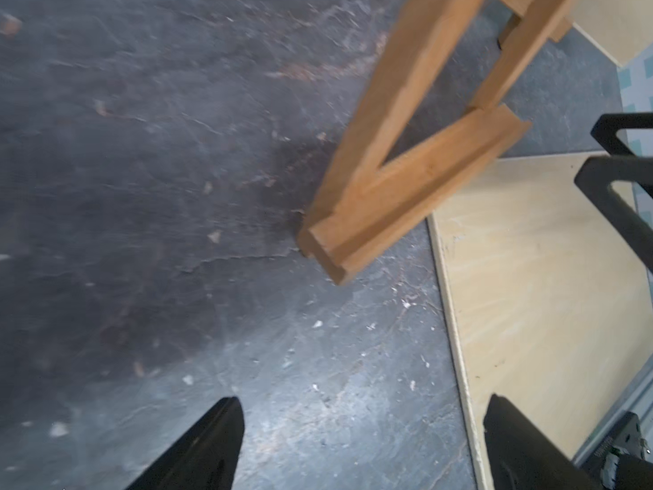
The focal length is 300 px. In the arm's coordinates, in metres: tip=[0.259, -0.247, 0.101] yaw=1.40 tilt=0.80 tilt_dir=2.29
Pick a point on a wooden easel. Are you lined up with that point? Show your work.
Wooden easel: at (375, 199)
Where the gripper would land if lowered vertically: (276, 359)
Gap right in the picture ≈ 0.033 m
Gap up in the picture ≈ 0.079 m
Picture right, in the arm's axes = (cos(yaw), sin(yaw)) = (cos(1.40), sin(1.40)) = (0.170, 0.985)
Picture up, in the arm's axes = (-sin(yaw), cos(yaw)) = (-0.985, 0.170)
Move = gap right × picture right + gap up × picture up = 0.033 × (0.170, 0.985) + 0.079 × (-0.985, 0.170) = (-0.072, 0.046) m
New position = tip + move = (0.259, -0.247) + (-0.072, 0.046) = (0.187, -0.201) m
Distance to move = √((-0.072)² + 0.046²) = 0.085 m
Lined up (within 0.02 m)? 0.085 ≥ 0.02, so no
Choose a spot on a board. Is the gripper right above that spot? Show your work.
Board: at (548, 306)
Where the gripper would land if lowered vertically: (276, 359)
Gap right in the picture ≈ 0.278 m
Gap up in the picture ≈ 0.017 m
Picture right, in the arm's axes = (cos(yaw), sin(yaw)) = (cos(1.40), sin(1.40)) = (0.170, 0.985)
Picture up, in the arm's axes = (-sin(yaw), cos(yaw)) = (-0.985, 0.170)
Move = gap right × picture right + gap up × picture up = 0.278 × (0.170, 0.985) + 0.017 × (-0.985, 0.170) = (0.031, 0.277) m
New position = tip + move = (0.259, -0.247) + (0.031, 0.277) = (0.290, 0.030) m
Distance to move = √(0.031² + 0.277²) = 0.279 m
Lined up (within 0.02 m)? 0.279 ≥ 0.02, so no
